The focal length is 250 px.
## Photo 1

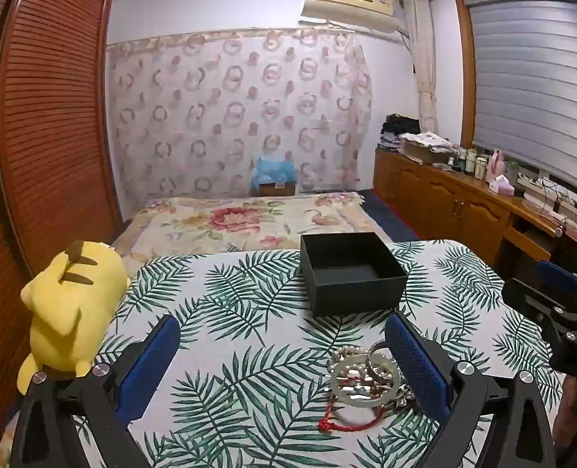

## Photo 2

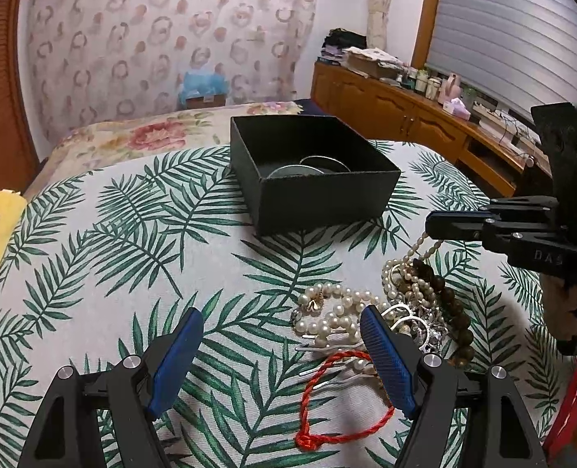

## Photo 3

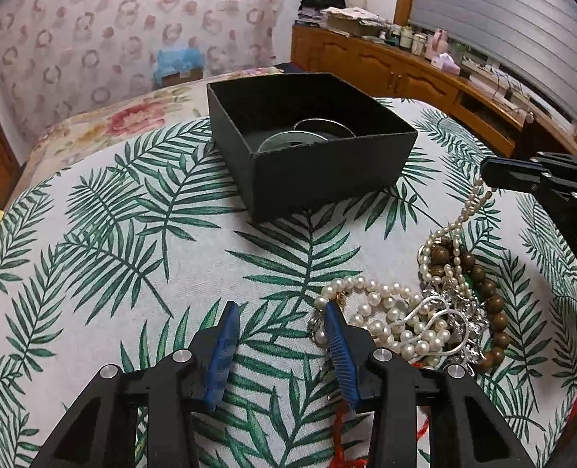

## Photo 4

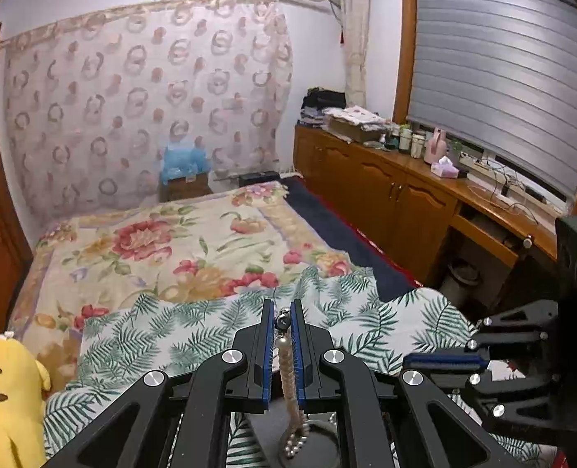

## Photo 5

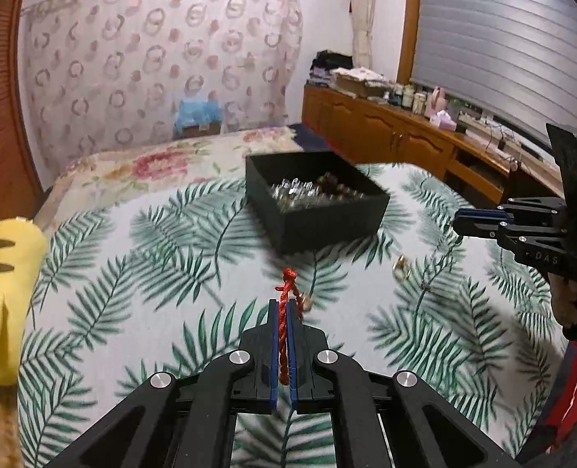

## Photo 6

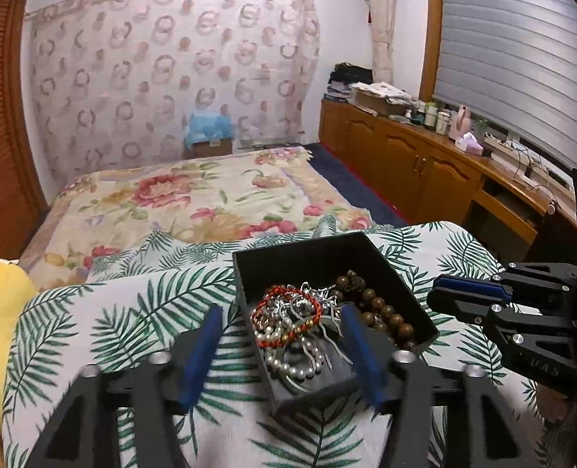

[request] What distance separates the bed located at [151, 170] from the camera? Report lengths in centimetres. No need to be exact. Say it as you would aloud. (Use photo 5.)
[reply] Ninety-nine centimetres
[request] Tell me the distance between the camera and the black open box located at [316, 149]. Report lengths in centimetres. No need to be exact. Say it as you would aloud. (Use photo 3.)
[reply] Thirteen centimetres
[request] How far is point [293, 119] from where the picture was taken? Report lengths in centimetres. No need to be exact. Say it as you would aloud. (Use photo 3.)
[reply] Twenty-four centimetres
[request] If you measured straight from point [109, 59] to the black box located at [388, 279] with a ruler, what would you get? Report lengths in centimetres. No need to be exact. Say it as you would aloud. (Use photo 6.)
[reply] Two hundred seven centimetres
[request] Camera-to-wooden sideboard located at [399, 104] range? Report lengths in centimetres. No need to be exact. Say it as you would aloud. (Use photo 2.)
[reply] One hundred thirty-two centimetres
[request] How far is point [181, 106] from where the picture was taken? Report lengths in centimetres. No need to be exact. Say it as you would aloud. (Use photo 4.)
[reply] One hundred fifty-eight centimetres
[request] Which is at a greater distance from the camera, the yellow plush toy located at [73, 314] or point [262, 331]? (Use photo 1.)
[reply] The yellow plush toy located at [73, 314]
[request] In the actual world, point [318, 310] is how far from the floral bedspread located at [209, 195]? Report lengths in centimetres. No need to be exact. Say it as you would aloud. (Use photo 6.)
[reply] Eighty-seven centimetres
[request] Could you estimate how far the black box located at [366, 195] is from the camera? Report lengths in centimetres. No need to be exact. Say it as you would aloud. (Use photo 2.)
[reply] Twenty-one centimetres
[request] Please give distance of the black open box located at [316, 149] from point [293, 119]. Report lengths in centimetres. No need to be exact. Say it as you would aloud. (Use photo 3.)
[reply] Thirteen centimetres
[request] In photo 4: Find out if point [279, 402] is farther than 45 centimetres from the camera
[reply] Nope
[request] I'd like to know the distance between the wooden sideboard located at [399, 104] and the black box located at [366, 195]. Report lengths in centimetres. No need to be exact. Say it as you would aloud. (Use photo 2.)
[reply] One hundred forty-nine centimetres
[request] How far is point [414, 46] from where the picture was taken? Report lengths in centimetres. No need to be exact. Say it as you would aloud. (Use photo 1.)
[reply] One hundred sixty-four centimetres
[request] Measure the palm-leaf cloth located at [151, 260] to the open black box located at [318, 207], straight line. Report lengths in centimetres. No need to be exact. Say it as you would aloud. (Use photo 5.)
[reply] Seventeen centimetres
